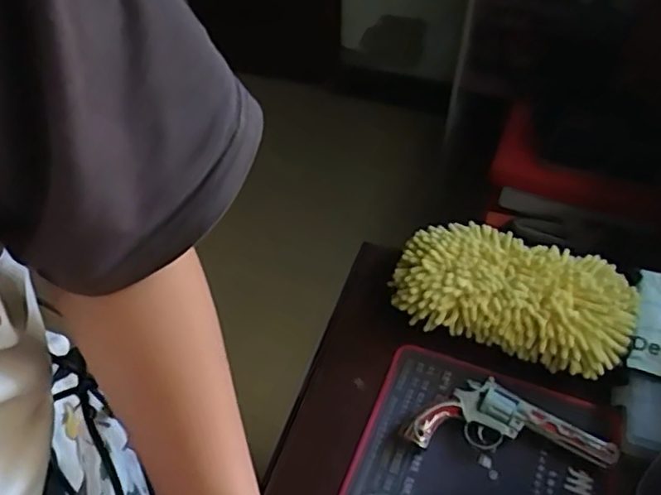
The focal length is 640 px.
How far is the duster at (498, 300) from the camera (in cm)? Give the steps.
Edges: (398, 261), (634, 332)
Actual span ≈ 28.1 cm
Apparent span = √((634 - 398)² + (332 - 261)²) = 246 px
Distance from the camera = focal length · actual span / apparent span = 640 · 28.1 / 246 = 73.1 cm
